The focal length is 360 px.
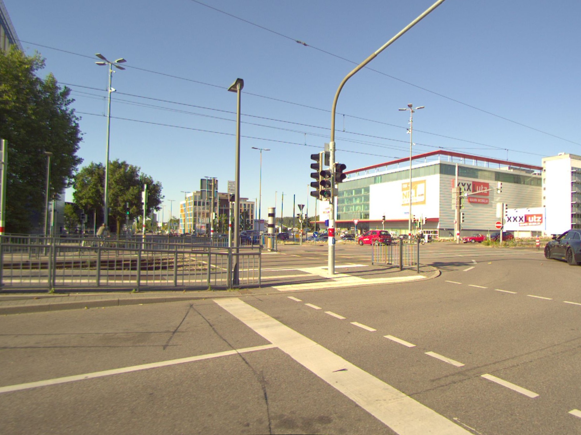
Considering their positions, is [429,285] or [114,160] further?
[114,160]

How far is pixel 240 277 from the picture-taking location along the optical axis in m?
8.36

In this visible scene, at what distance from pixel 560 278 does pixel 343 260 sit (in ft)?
22.2

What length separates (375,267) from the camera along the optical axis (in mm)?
11643

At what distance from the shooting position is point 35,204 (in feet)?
105

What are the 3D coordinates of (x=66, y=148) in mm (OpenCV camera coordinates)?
(-19511, -5834, 31446)

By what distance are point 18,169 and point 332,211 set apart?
29.2 m

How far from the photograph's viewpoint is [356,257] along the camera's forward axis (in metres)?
14.9

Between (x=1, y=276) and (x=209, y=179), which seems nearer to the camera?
(x=1, y=276)

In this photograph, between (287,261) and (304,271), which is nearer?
(304,271)

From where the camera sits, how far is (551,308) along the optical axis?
6.52 metres

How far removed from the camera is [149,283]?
7.85m

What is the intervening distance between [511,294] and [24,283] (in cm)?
968

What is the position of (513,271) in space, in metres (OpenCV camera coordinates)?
(7.20, 1.67, 11.45)

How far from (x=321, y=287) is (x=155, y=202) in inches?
1981

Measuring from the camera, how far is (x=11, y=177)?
27862mm

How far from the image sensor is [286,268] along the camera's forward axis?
35.7ft

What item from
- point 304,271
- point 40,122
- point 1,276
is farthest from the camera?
point 40,122

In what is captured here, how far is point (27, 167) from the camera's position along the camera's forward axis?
3122cm

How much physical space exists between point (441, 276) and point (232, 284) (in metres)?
6.20

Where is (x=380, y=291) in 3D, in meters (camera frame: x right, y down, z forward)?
(2.00, 1.58, 7.88)

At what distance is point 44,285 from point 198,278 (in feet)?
10.7

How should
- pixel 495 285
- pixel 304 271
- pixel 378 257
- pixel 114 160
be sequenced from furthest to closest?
pixel 114 160
pixel 378 257
pixel 304 271
pixel 495 285
